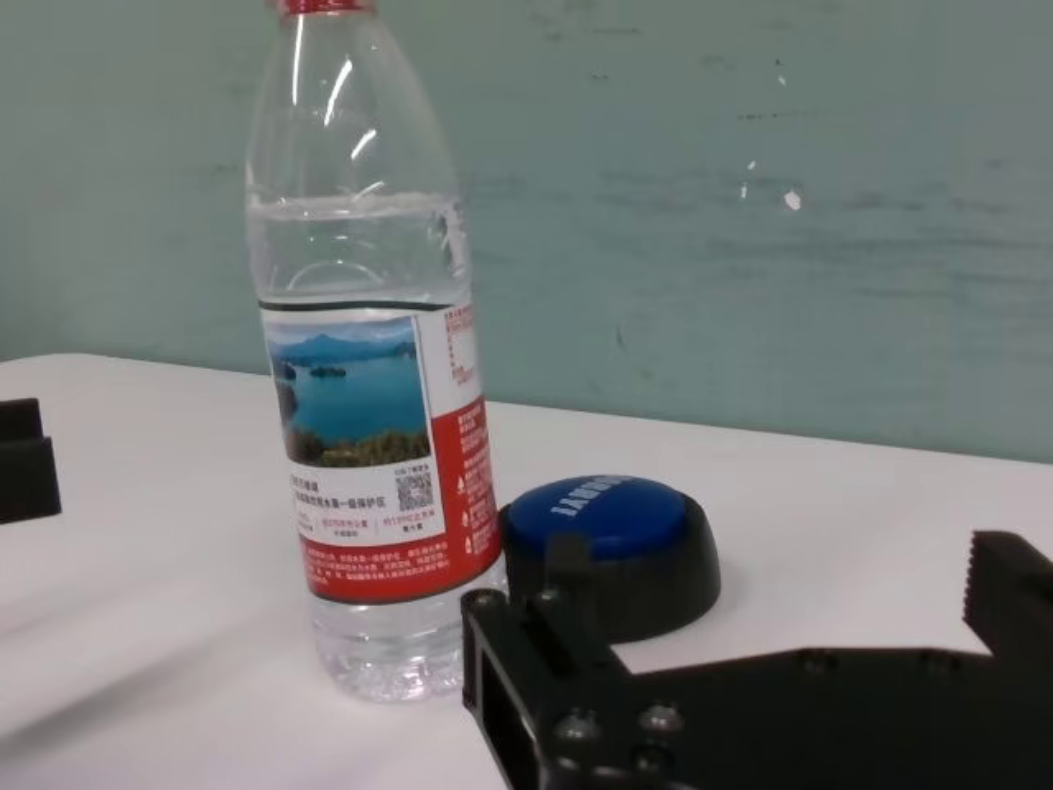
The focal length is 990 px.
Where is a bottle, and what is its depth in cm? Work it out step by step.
Position in the image: (352, 206)
Opposite edges: (273, 363), (472, 328)
Span in the image = √((472 − 273)² + (363 − 328)²) = 202 px
Real span ≈ 5.8 cm
Distance = focal length × real span / span in the image = 990 × 5.8 / 202 = 28.4 cm
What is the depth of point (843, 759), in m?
0.096
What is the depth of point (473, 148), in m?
0.614
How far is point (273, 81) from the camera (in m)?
0.279
